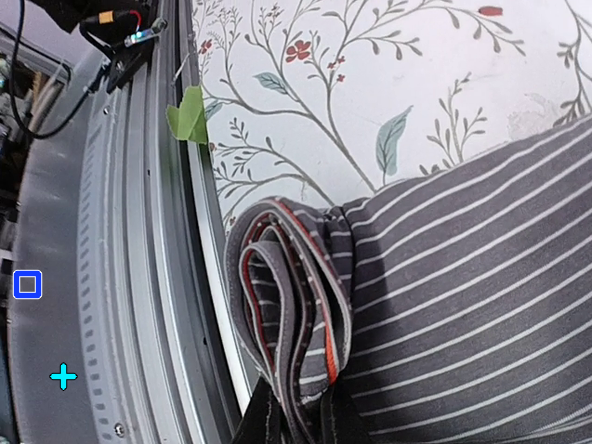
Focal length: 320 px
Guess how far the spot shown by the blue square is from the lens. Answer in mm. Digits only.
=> 335
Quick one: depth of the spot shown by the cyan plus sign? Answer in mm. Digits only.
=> 213
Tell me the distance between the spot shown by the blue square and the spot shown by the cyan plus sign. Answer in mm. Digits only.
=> 216
